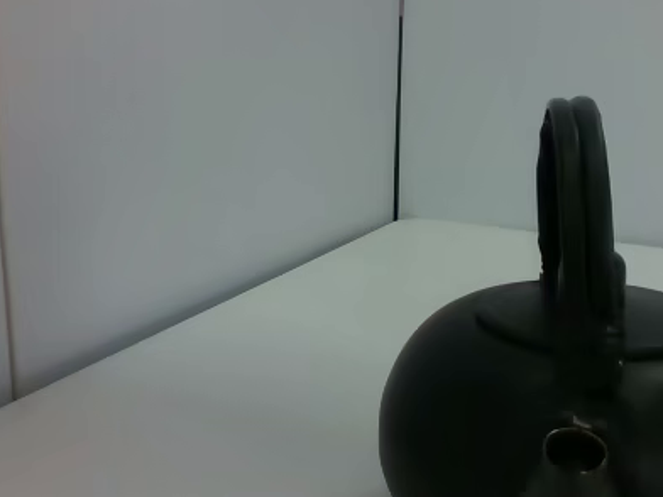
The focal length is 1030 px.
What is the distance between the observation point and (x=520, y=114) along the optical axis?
77.8cm

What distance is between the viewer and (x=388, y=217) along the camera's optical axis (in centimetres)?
83.0

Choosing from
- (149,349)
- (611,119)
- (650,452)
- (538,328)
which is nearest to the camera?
(650,452)

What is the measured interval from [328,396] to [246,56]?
0.235 m

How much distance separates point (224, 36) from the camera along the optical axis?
605 millimetres

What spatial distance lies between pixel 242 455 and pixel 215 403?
0.057 metres

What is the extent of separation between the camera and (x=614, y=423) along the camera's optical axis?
29.1 centimetres

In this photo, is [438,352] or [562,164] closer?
[562,164]

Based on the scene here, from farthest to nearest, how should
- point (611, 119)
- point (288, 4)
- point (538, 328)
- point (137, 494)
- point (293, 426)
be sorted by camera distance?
point (611, 119), point (288, 4), point (293, 426), point (137, 494), point (538, 328)

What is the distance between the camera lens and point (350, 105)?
74.8 centimetres

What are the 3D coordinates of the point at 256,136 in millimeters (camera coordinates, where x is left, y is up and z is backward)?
(48, 71, -649)

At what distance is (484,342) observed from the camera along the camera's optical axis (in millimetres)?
326

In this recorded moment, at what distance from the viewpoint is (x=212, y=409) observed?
0.480 metres

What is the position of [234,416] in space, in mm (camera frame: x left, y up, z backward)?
(45, -78, -474)

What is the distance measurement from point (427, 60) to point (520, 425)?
53.6 cm

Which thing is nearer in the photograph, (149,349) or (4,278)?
(4,278)

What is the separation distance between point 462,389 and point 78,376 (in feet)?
0.873

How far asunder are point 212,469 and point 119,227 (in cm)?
17.6

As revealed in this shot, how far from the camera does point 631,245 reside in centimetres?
76.4

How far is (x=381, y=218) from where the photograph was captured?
0.819m

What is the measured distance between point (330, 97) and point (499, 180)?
16.0 cm

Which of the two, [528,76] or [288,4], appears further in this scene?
[528,76]

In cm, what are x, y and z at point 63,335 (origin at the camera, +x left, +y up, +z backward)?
(13.8, -4.5, -52.6)
